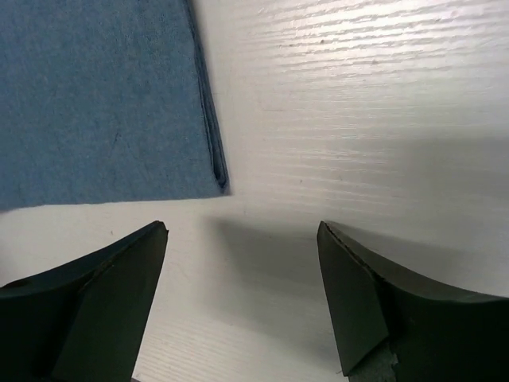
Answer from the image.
Input: What advance is still needed to bring the fingertips level with the blue placemat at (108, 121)? Tell me briefly.
Output: 2.9 in more.
Input: teleop check: sideways distance from claw to the blue placemat? Tell me briefly.
Output: From here, 3.3 in to the left.
